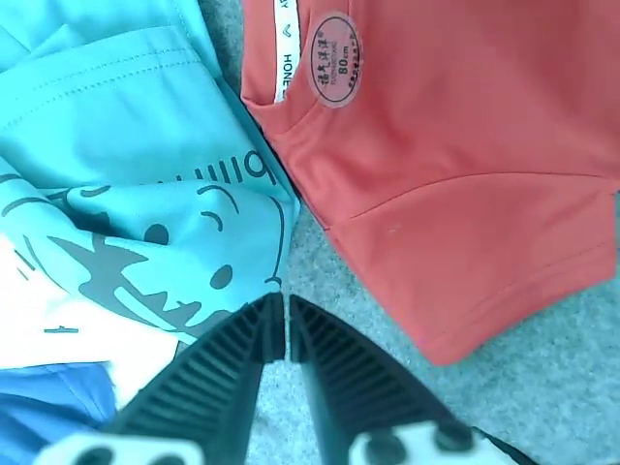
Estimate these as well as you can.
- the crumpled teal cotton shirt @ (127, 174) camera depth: 0.172 meters.
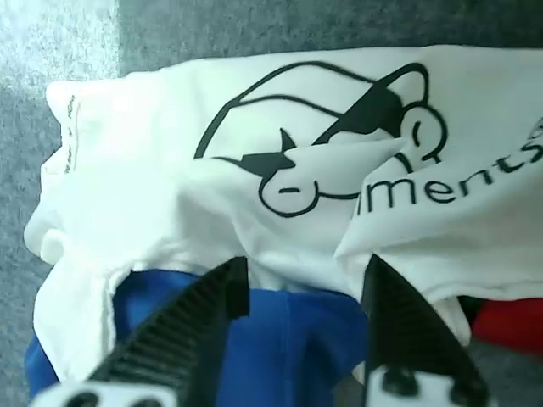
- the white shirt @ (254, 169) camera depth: 0.176 meters.
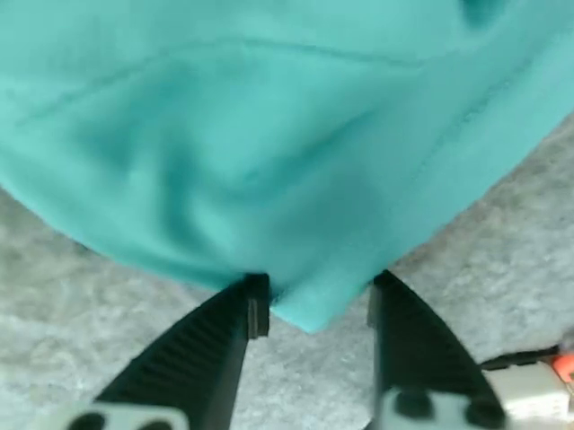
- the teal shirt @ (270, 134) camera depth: 0.087 meters.
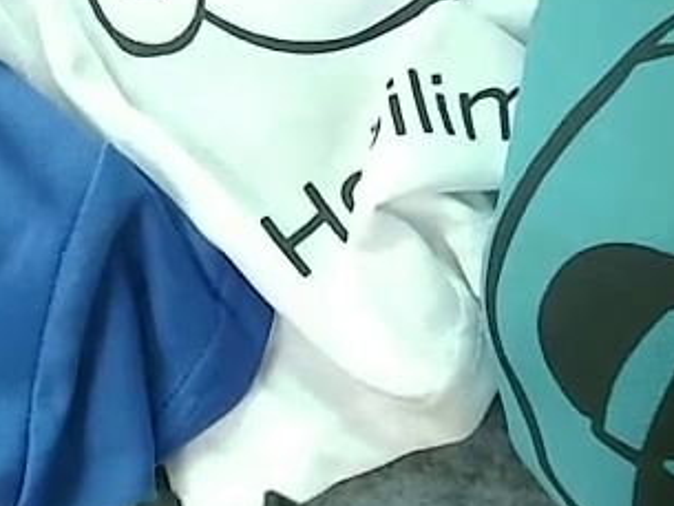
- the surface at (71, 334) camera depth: 0.220 meters.
